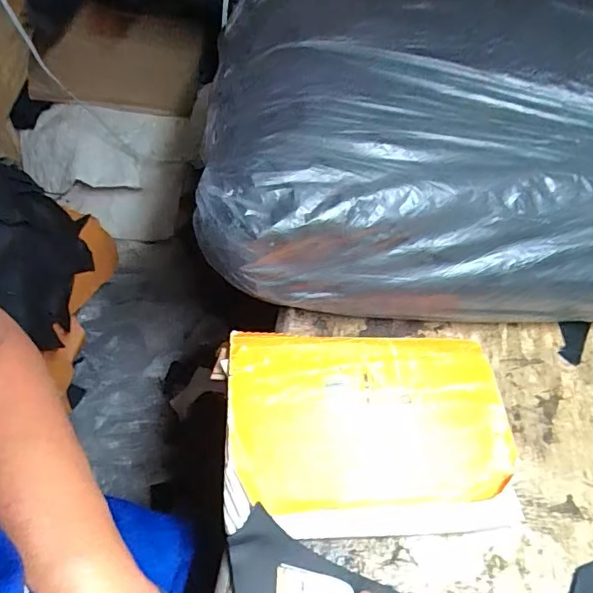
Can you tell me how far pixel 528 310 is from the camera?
0.406 meters

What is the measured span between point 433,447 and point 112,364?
2.640 feet

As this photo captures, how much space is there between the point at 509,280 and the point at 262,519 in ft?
0.832

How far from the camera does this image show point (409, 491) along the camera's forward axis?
0.327 metres

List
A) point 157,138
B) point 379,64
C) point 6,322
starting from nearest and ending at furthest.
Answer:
point 6,322, point 379,64, point 157,138

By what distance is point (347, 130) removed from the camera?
378 mm

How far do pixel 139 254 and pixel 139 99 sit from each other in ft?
1.143

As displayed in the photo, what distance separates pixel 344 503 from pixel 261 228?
191 mm

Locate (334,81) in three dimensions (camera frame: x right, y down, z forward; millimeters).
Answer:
(31, -174, 402)

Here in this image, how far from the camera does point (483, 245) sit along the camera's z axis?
378 mm

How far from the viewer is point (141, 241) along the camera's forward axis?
3.574 feet

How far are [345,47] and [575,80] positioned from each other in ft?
0.627

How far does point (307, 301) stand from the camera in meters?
0.390

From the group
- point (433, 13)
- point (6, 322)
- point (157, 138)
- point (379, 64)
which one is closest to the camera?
point (6, 322)

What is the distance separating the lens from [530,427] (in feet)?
1.263

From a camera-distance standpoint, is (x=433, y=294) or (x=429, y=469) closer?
(x=429, y=469)

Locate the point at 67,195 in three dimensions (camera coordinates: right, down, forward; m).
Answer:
(-0.495, -0.219, 1.072)

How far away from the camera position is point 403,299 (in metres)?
0.398

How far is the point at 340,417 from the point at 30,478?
0.634 feet

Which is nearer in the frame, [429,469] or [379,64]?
[429,469]

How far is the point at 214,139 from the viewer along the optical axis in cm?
43.5

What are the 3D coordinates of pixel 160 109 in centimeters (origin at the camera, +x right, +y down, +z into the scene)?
(-31.2, -42.9, 114.2)

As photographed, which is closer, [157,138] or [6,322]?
[6,322]
